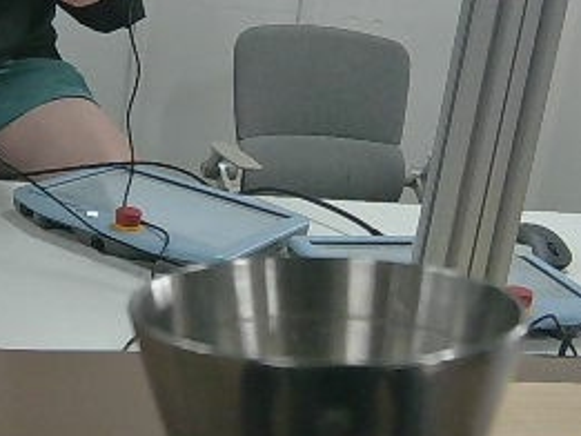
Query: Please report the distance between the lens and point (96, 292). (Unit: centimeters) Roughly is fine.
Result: Estimated at 103 centimeters.
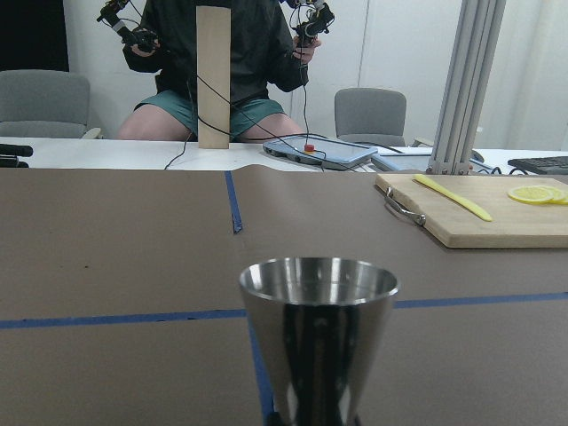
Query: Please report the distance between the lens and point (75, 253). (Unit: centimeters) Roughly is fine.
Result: Estimated at 40 centimeters.
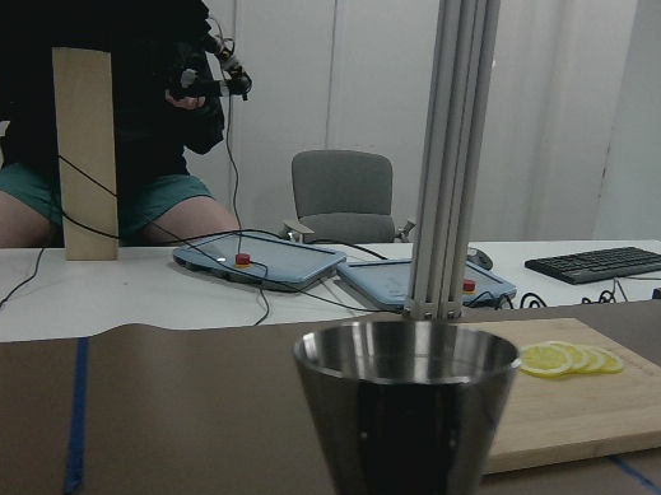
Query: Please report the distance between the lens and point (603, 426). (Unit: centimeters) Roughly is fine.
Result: Estimated at 48 centimeters.
